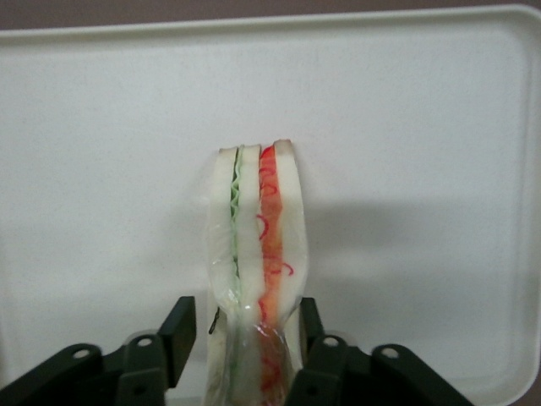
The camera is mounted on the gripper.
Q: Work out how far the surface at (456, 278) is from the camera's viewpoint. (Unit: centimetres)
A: 22.5
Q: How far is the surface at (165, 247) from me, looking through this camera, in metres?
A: 0.216
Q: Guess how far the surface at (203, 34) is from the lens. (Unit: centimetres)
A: 19.6
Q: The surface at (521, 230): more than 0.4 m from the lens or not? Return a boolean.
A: False
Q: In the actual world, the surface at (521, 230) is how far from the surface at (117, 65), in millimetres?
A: 283
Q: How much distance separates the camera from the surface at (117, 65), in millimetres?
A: 198
